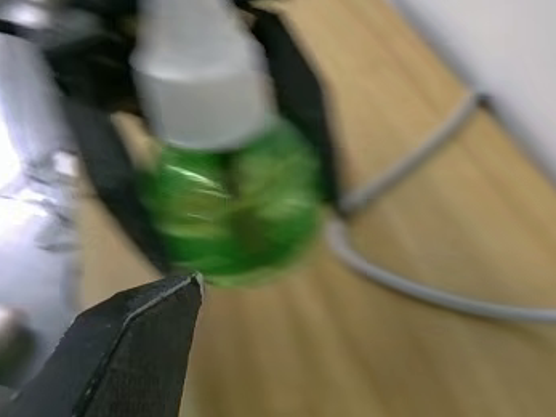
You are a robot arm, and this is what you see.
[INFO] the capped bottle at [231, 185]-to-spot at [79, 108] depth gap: 0.03 m.
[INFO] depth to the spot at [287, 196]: 0.16 m.
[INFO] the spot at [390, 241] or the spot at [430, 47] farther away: The spot at [430, 47].
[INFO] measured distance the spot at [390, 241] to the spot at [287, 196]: 0.23 m.
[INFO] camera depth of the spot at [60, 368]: 0.07 m.
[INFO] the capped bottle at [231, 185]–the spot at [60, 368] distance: 0.09 m.
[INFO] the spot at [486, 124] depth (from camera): 0.43 m.
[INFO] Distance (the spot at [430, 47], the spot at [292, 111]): 0.37 m.
